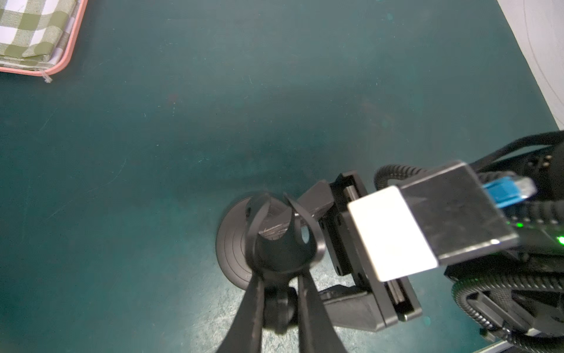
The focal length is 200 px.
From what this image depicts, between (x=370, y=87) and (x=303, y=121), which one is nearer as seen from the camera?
(x=303, y=121)

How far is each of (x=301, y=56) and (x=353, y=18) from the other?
14.0 cm

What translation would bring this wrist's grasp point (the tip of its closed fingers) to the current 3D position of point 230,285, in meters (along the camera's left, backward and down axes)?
(0.061, -0.154, 0.083)

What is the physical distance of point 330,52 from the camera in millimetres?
346

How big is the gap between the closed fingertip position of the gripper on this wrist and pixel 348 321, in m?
0.062

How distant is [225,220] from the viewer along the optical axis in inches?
10.35

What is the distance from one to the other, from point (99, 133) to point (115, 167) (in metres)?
0.048

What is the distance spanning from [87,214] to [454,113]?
23.32 inches

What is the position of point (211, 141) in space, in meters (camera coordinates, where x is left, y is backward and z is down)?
(0.096, -0.282, -0.042)

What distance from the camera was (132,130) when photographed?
26.8cm

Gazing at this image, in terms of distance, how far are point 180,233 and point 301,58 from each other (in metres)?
0.313

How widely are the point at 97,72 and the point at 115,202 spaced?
0.174 meters

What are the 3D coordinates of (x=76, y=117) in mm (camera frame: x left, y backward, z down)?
(268, -260, -68)

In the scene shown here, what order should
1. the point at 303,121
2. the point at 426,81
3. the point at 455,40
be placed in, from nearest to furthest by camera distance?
the point at 303,121 → the point at 426,81 → the point at 455,40

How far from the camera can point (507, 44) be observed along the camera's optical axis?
431 mm

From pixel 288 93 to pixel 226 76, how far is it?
9.9cm

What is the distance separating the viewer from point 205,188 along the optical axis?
26.9 cm

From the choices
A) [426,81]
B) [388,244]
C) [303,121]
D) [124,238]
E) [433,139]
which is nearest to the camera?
[388,244]

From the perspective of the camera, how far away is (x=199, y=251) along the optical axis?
0.827 feet

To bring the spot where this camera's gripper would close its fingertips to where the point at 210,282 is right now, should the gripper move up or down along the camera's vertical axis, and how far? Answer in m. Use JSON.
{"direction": "down", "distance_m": 0.079}

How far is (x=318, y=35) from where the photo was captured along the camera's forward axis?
0.349m

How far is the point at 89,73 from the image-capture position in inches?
10.76

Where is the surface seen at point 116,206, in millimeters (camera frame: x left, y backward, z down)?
(204, -247, 40)

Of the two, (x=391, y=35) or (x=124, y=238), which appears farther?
(x=391, y=35)

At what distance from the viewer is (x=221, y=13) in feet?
1.068

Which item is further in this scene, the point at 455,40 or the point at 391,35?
the point at 455,40

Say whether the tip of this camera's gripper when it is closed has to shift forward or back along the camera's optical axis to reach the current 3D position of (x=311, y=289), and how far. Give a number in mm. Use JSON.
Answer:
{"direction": "back", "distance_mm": 17}
